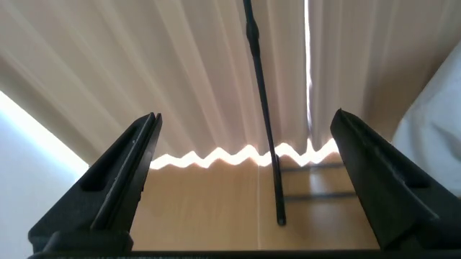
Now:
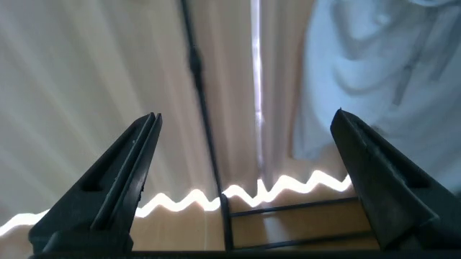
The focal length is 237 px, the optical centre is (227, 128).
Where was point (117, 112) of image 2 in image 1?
[186, 77]
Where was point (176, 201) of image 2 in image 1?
[232, 154]
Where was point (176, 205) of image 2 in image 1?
[232, 157]
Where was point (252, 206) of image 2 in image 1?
[300, 165]
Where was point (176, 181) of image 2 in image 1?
[233, 138]
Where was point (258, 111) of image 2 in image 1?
[308, 73]
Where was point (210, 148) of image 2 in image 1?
[263, 105]
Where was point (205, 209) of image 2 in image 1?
[258, 164]
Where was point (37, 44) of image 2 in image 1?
[130, 24]
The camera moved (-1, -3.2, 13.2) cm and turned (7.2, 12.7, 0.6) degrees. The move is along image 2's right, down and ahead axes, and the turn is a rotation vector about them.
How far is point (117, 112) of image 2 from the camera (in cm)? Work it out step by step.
Match in image 1: (186, 77)
Lens distortion: small
Without the rotation = (186, 77) rotated by (-7.2, -12.7, -0.6) degrees = (130, 106)
Shift in x = 130 - 117 = 13 px
Pixels from centre = 130 - 227 = -97 px
Depth = (focal length × move right - pixels from centre × move ahead) / shift = (237 × (-1) - (-97) × 13.2) / 13 = (-237 - (-1280.4)) / 13 = 1043.4 / 13 = 80.3 cm
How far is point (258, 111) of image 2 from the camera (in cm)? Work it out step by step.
Match in image 1: (308, 73)
Lens distortion: small
Without the rotation = (308, 73) rotated by (-7.2, -12.7, -0.6) degrees = (251, 105)
Shift in x = 251 - 258 = -7 px, too small to triangulate
Estimated depth ≈ 81.0 cm
